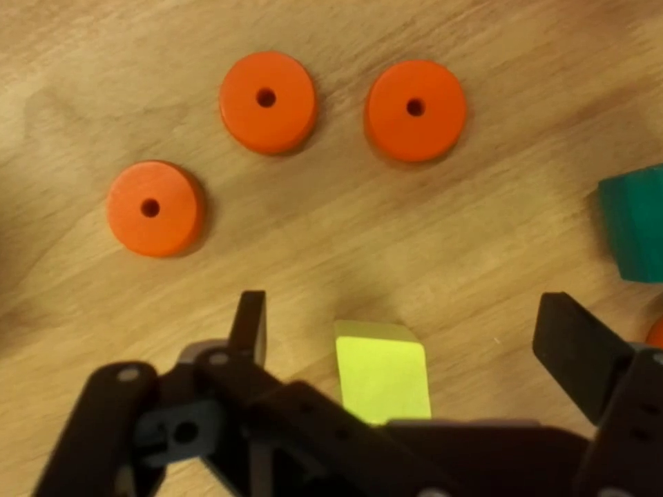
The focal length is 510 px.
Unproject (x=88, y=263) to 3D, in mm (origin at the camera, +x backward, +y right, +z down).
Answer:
(-198, -97, 6)

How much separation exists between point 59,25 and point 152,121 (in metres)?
0.05

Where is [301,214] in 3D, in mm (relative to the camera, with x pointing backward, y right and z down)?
(-199, -12, -13)

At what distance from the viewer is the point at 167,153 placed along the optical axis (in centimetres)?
19.8

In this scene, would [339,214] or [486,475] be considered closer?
[486,475]

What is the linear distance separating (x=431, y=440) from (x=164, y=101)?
163mm

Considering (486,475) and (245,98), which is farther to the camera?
(245,98)

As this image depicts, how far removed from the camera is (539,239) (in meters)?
0.20

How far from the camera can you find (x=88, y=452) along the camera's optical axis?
0.274 feet

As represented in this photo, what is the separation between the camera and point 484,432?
9.6 centimetres

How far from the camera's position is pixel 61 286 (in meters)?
0.20

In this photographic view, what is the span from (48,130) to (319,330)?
13.4cm

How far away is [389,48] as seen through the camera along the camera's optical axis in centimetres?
19.8

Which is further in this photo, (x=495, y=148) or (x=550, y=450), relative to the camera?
(x=495, y=148)

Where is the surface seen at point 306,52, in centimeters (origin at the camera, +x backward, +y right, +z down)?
(-19.8, -1.0, -7.6)

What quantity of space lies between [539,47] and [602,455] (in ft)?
0.54

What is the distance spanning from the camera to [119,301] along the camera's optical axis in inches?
7.84

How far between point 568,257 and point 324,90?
11.4 centimetres

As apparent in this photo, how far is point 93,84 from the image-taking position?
19.7 centimetres

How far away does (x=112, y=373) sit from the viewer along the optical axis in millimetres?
104

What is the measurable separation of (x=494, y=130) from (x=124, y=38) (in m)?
0.15
